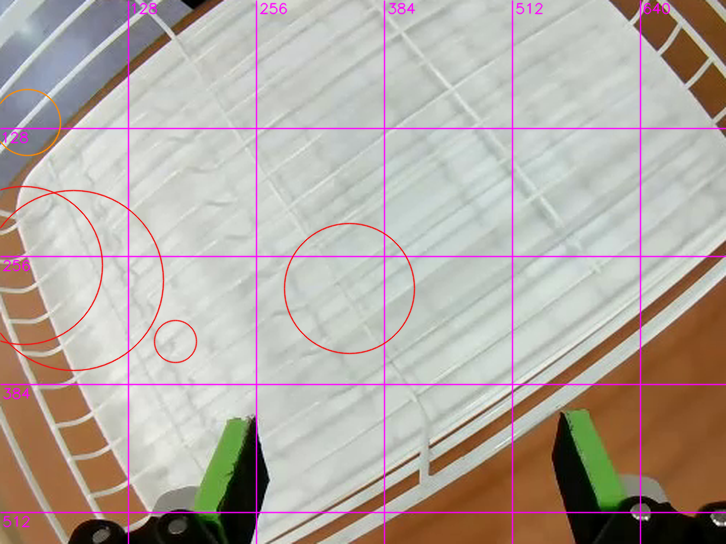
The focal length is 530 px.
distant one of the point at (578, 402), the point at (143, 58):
The point at (143, 58)
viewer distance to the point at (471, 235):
290 mm
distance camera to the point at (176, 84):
340 mm
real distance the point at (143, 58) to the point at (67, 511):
338 mm
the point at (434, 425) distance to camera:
280 mm
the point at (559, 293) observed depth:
276 mm
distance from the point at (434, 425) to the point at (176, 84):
283 mm
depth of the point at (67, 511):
317 mm
